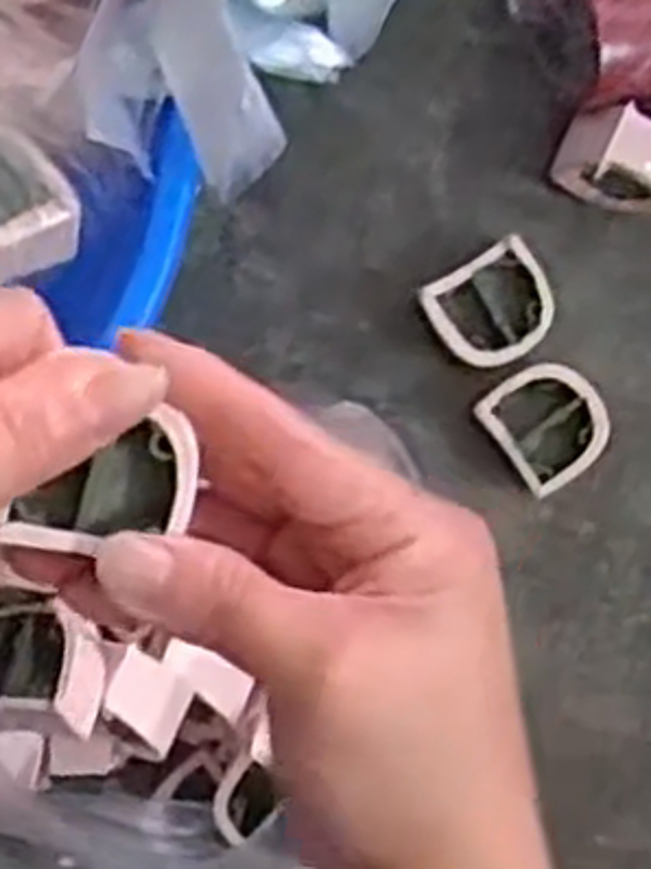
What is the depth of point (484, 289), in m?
0.56
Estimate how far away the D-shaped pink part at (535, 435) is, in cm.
57.3
